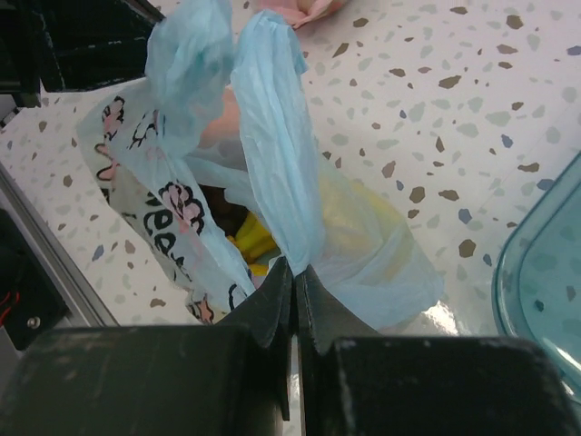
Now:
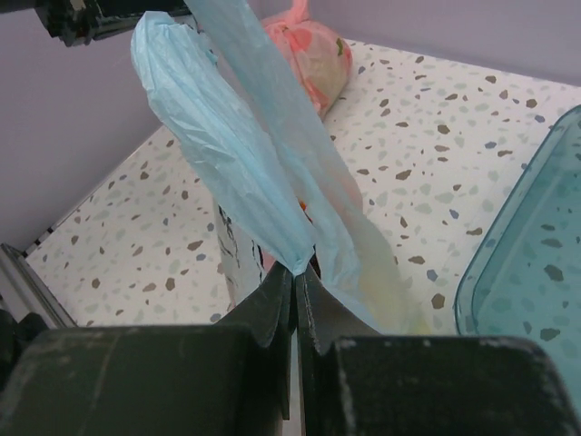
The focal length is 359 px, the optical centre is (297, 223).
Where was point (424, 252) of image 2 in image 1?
[460, 185]
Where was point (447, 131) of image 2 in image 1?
[518, 25]
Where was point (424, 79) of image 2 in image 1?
out of view
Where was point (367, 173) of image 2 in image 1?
[402, 74]
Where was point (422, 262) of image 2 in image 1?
[455, 198]
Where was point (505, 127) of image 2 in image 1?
out of view
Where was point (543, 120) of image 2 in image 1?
out of view
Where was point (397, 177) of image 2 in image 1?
[440, 84]
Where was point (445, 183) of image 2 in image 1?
[502, 99]
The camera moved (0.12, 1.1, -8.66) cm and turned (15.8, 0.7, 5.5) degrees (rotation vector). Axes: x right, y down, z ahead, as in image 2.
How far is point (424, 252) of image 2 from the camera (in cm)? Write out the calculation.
In image 1: (460, 185)
Lens distortion: small
Corrected for the turn = (460, 185) rotated by (-15.8, -0.7, -5.5) degrees = (456, 269)
Disparity in x = 456 - 424 = 32 px
Pixels from centre = 456 - 297 = 159 px
Depth = (focal length * move right - pixels from centre * move ahead) / disparity = (359 * 0.12 - 159 * (-8.66)) / 32 = (43.08 - (-1376.94)) / 32 = 1420.02 / 32 = 44.4 cm
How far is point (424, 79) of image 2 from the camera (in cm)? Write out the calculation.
In image 1: out of view, so can't triangulate
Estimated depth ~ 59.9 cm
